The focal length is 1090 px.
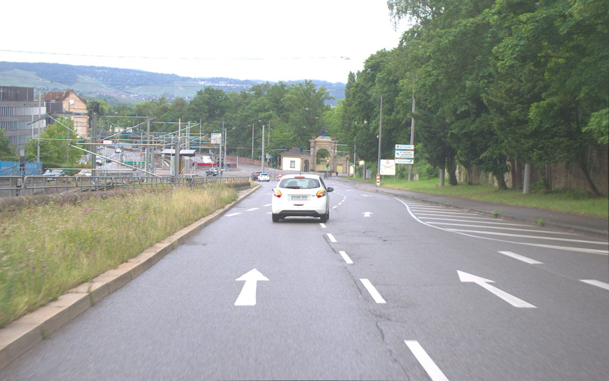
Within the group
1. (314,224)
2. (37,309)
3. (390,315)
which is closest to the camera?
(37,309)

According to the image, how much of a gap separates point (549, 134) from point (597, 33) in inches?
289

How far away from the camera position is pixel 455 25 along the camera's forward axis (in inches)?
2643

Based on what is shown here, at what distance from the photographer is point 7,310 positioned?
9173 mm

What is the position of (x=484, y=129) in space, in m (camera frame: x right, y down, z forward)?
(10.83, -3.39, 64.73)

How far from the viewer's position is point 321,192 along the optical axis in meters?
32.0

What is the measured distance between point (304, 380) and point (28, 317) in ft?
10.5

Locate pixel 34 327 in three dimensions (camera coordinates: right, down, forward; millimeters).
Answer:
(-2312, 1200, 9360)

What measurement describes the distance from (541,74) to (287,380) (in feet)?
138

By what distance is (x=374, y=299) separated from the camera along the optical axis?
508 inches

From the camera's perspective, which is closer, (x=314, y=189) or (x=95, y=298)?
(x=95, y=298)

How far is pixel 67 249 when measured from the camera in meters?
14.9

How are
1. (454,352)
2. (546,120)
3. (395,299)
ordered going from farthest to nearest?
(546,120) > (395,299) > (454,352)

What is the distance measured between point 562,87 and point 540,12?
2847 mm

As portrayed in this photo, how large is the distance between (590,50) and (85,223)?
84.5 ft

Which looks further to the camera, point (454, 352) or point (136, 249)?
point (136, 249)

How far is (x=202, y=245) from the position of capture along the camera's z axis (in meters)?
21.7

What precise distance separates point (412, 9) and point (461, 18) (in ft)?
27.2

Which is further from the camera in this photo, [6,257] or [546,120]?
[546,120]

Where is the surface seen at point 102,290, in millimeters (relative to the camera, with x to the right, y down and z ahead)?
(-2244, 1156, 12224)

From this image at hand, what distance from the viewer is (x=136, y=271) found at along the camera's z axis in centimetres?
1490

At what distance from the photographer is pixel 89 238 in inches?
635

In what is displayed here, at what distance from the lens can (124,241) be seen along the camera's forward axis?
17.6 m
